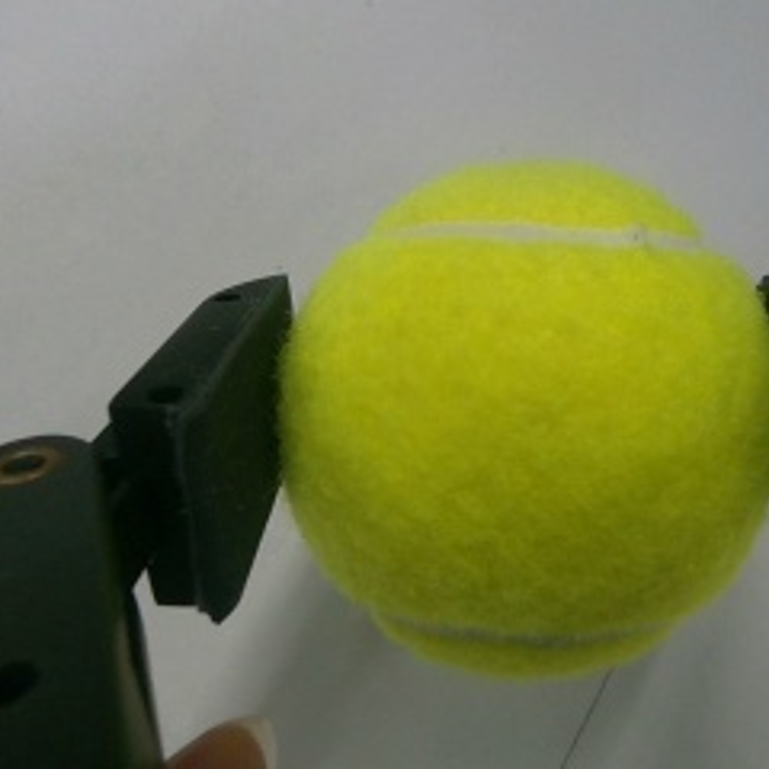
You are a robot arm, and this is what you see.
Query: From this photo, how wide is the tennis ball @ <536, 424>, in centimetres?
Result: Probably around 5.2 cm.
